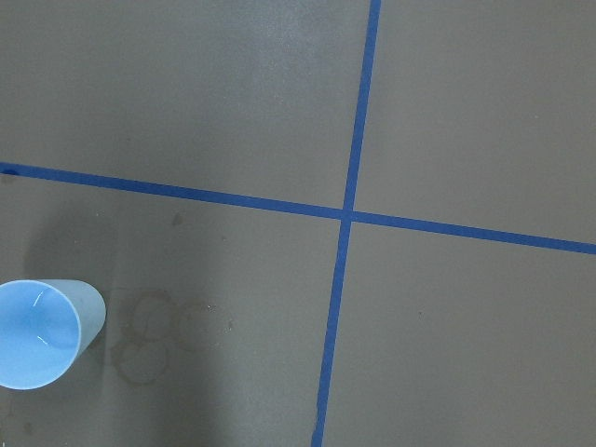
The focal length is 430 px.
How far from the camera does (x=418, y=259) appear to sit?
0.413 meters

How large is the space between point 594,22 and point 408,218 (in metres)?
0.279

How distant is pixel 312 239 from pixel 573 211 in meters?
0.265

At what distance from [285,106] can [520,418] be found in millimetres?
380

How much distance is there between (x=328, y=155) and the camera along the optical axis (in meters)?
0.405

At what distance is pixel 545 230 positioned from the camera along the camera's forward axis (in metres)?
0.426

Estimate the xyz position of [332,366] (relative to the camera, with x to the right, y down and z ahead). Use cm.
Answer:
(3.3, 13.6, 40.4)

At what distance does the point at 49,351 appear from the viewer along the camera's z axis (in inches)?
14.56

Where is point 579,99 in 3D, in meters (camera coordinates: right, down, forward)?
(0.283, -0.124, 0.431)

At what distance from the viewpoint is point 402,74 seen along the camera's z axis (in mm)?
413

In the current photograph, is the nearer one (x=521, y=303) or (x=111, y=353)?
(x=111, y=353)

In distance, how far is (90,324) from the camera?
1.097 feet

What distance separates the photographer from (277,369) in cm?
39.9

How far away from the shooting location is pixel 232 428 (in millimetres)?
394

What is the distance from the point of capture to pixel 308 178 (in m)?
0.403

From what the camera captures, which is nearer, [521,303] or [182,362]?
[182,362]

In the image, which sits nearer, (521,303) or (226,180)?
(226,180)

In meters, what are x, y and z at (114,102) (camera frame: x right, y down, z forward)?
(-0.166, -0.107, 0.386)

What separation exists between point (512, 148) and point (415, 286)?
6.57 inches

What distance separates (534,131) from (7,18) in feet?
1.649

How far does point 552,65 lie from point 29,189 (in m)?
0.511
